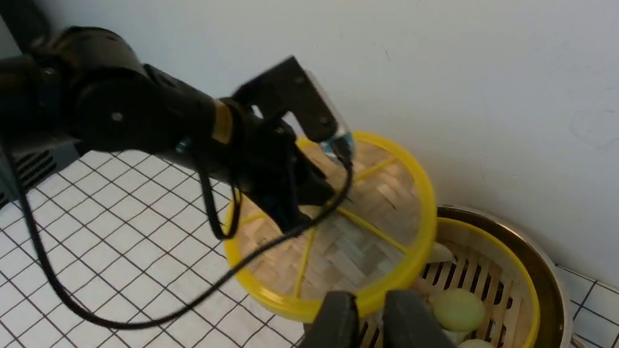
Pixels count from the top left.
| Euclidean the surface at (596, 87)–the surface at (270, 56) | 429mm |
| real distance the surface at (298, 254) to the surface at (487, 240) | 245mm |
| sensor-to-surface at (596, 87) distance | 523mm |
| the surface at (266, 206) depth from viewpoint | 489mm |
| the surface at (487, 246) distance from lens | 654mm |
| the surface at (487, 240) depth (from camera) | 651mm |
